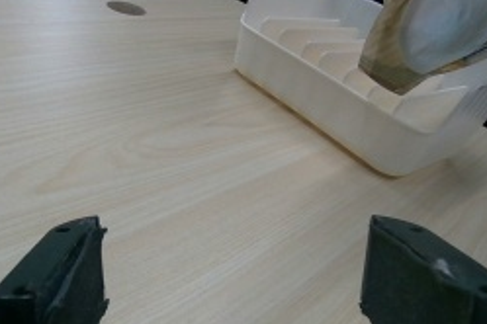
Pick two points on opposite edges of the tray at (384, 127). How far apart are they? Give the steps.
Real span ≈ 23.7 cm
Edges: (241, 23), (475, 132)
Span in pixels = sqrt((475 - 241)^2 + (132 - 23)^2) = 258 px
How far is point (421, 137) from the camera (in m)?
0.320
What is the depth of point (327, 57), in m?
0.370
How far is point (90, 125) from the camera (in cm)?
30.7
